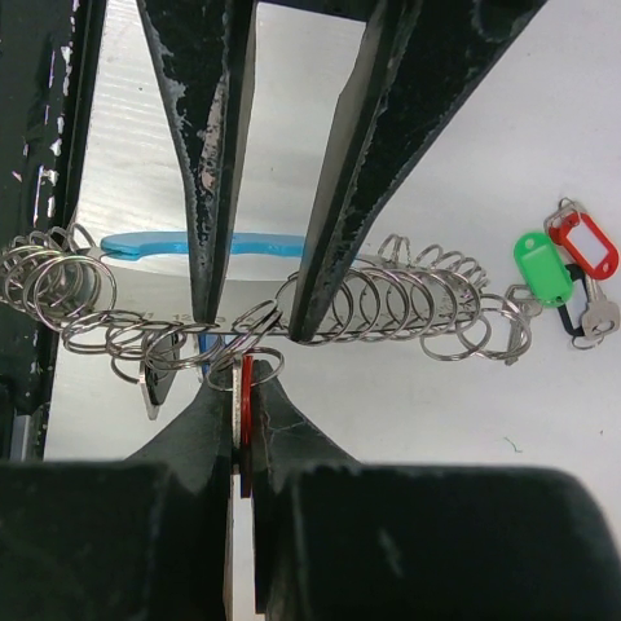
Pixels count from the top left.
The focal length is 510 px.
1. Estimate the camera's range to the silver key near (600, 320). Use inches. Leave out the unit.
12.1
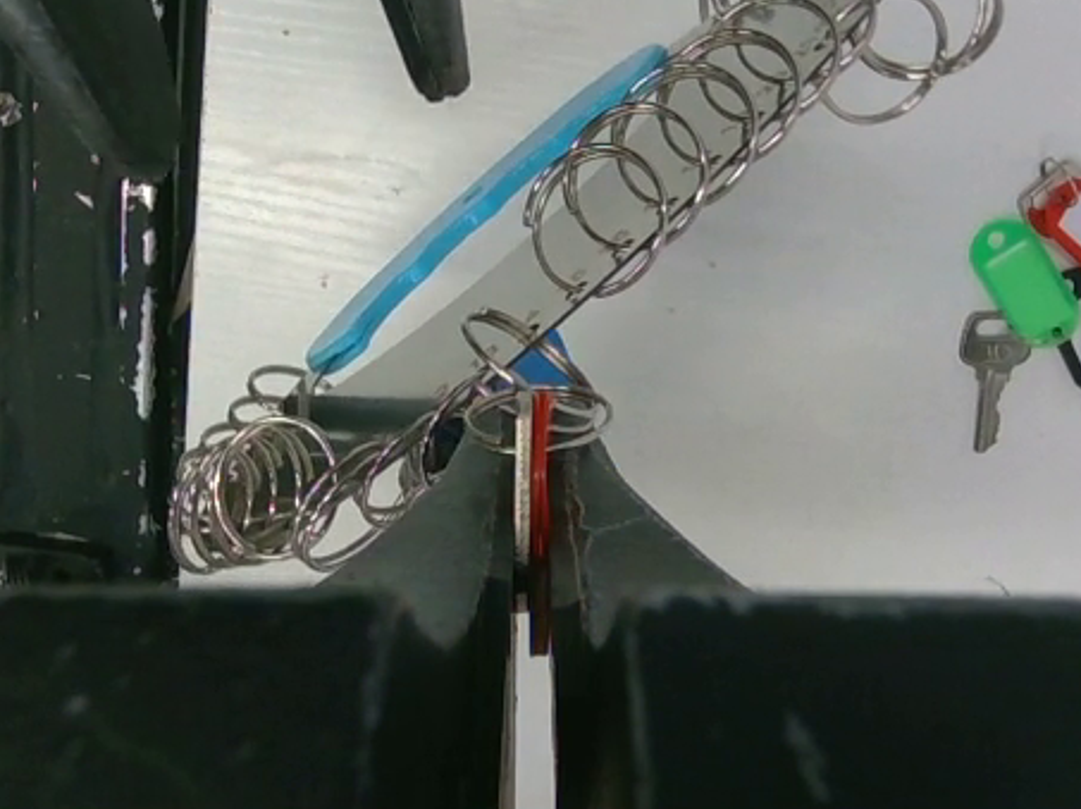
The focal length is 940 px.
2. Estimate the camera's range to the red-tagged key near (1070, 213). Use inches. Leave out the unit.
12.0
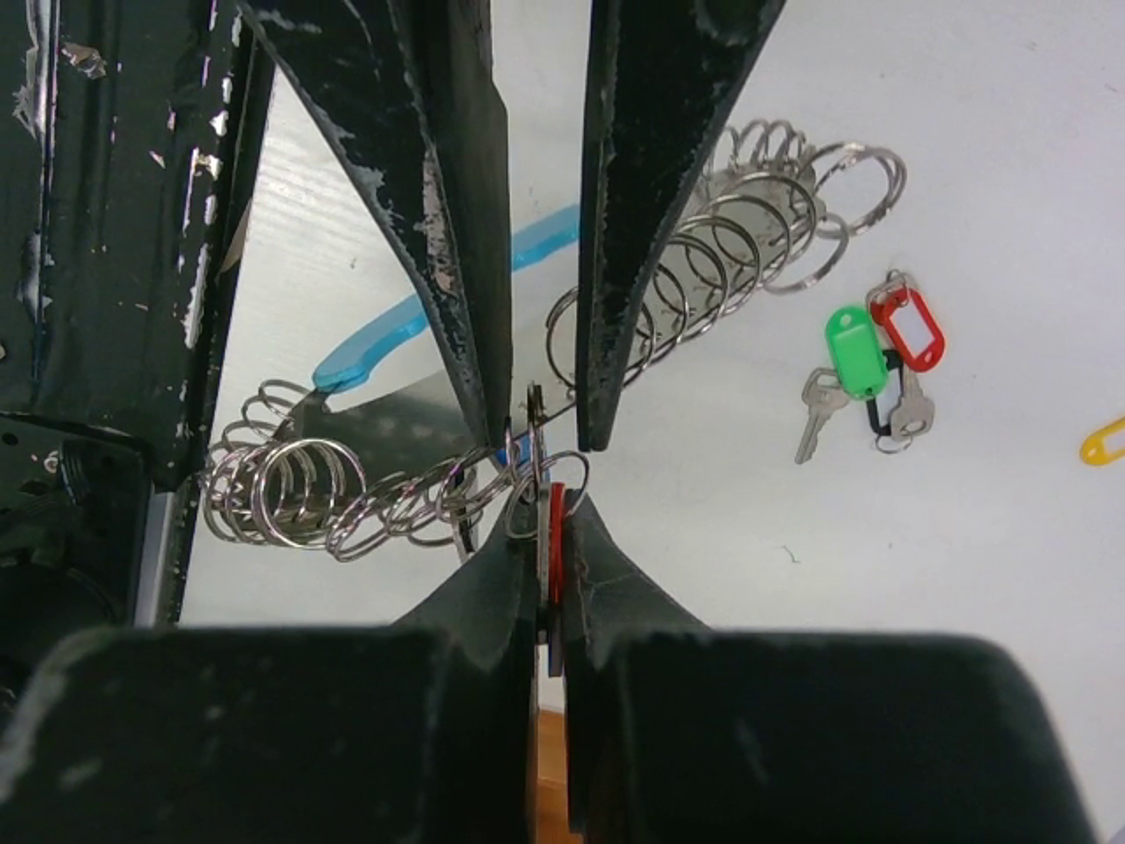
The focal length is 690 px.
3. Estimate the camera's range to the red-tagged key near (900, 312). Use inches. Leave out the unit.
12.5
